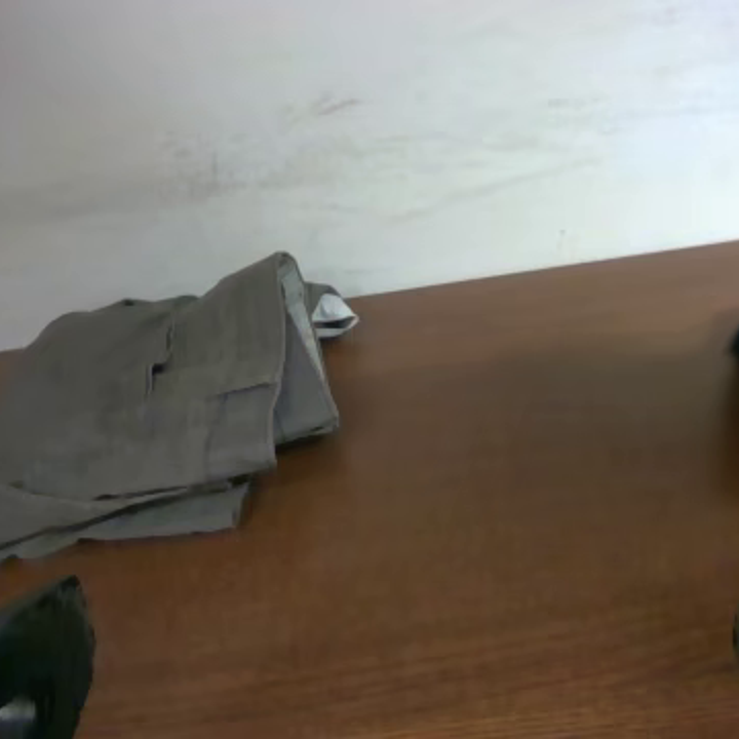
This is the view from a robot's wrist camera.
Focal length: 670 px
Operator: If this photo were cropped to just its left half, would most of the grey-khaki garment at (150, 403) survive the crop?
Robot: yes
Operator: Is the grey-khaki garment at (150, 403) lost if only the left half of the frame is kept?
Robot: no
